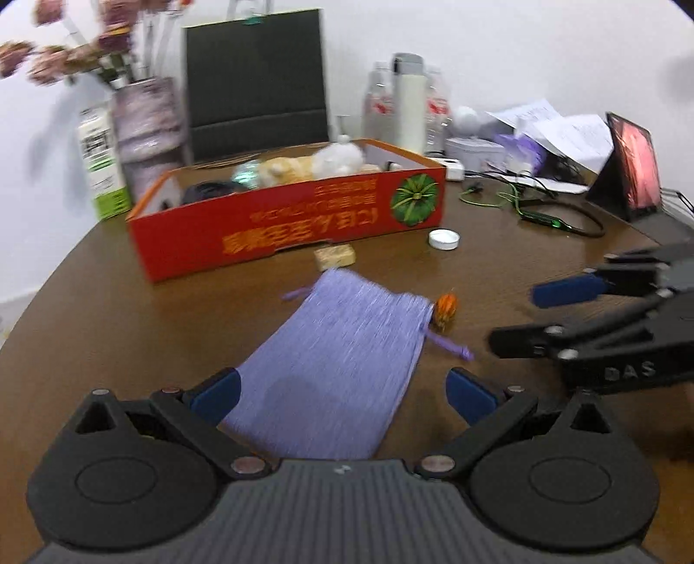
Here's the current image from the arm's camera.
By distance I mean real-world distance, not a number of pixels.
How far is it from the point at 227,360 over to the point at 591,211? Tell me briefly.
Straight line: 568 millimeters.
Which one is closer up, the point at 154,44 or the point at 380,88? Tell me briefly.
The point at 154,44 is nearer the lens.
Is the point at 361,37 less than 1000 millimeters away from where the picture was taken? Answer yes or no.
yes
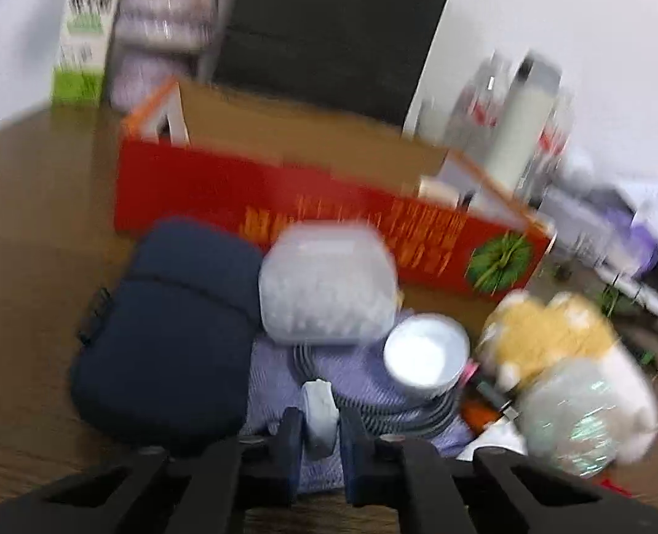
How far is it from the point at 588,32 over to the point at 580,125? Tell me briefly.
Straight line: 173 millimeters.
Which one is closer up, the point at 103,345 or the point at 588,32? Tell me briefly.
The point at 103,345 is nearer the lens.
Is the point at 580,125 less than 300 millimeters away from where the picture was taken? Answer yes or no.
no
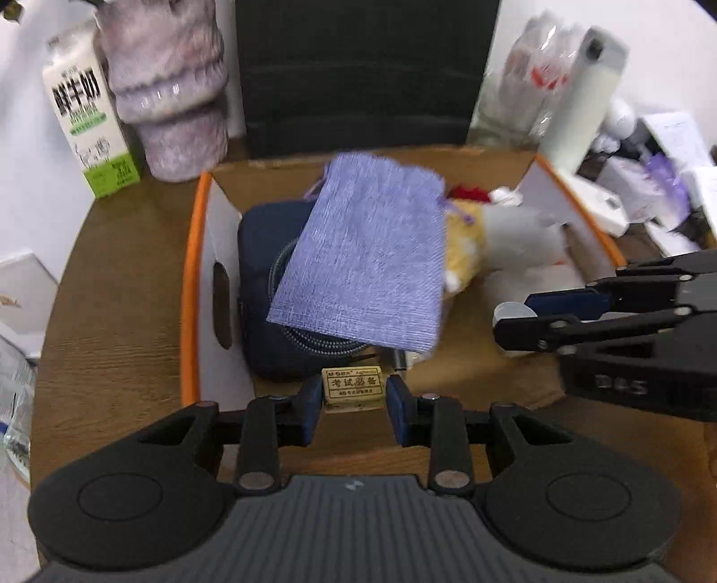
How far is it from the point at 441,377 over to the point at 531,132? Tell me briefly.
Straight line: 372 millimeters.
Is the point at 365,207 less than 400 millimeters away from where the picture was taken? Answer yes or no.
yes
